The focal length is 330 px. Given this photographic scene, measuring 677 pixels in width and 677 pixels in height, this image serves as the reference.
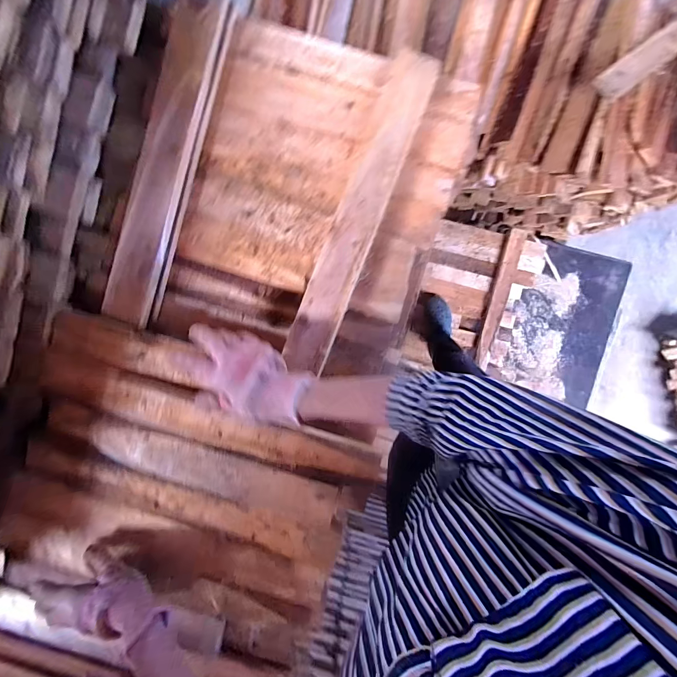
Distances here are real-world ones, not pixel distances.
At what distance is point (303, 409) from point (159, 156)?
43.1cm

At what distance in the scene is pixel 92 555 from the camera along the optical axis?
0.483 m

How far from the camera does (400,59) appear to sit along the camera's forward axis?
475mm

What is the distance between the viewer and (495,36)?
81.2 cm

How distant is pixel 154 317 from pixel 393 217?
1.352ft

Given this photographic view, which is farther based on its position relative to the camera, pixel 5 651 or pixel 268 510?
pixel 5 651

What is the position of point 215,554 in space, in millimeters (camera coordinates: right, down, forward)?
(-179, 315, 488)

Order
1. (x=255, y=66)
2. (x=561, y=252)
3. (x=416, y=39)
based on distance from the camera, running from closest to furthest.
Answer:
(x=255, y=66) → (x=416, y=39) → (x=561, y=252)

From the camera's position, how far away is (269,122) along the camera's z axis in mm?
521

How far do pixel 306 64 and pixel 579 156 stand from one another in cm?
75.4

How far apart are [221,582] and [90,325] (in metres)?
0.420

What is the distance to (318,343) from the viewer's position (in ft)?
1.630

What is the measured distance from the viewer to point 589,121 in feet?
2.810

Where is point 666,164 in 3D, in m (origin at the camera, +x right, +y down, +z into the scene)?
(0.853, -0.451, 0.850)

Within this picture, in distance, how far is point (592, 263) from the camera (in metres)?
1.441

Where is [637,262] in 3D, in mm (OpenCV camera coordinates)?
(1974, -502, 2167)

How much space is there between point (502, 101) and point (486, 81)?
84 millimetres

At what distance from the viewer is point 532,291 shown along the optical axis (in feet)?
4.818

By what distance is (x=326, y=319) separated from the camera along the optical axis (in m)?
0.495

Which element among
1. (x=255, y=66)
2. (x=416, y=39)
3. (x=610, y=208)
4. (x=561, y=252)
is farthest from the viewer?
(x=561, y=252)

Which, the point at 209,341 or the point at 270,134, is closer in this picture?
the point at 209,341

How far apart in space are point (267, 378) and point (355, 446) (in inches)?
6.16
